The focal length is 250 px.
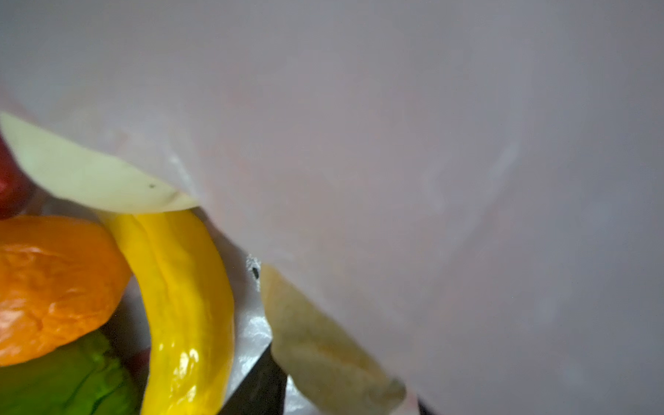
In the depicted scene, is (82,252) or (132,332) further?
(132,332)

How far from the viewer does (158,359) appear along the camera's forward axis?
0.328ft

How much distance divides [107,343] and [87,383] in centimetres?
1.9

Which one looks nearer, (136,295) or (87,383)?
(87,383)

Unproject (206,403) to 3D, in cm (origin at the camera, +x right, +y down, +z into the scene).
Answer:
(-5.0, 7.3, 10.3)

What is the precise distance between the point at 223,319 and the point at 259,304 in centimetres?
2.5

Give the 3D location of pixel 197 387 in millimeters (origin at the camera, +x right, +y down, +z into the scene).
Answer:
(-52, 66, 102)

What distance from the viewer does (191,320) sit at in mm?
101

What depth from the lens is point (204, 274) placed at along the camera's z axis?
10.6 cm

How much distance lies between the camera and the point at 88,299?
9.4cm

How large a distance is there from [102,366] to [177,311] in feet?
0.121

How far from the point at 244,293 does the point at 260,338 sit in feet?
0.077

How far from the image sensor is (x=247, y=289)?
0.131m

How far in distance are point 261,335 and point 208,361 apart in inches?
1.25

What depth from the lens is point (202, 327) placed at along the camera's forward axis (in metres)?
0.102

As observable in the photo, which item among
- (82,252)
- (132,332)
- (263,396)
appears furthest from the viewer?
(132,332)

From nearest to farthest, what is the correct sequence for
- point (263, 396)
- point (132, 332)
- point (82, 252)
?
point (263, 396) < point (82, 252) < point (132, 332)

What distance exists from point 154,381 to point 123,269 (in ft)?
0.140

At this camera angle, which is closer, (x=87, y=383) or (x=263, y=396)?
(x=263, y=396)

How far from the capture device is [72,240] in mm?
93

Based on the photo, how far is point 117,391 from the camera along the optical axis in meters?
0.105

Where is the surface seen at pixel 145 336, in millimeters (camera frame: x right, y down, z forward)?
(-89, 58, 127)

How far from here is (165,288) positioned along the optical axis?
3.97 inches
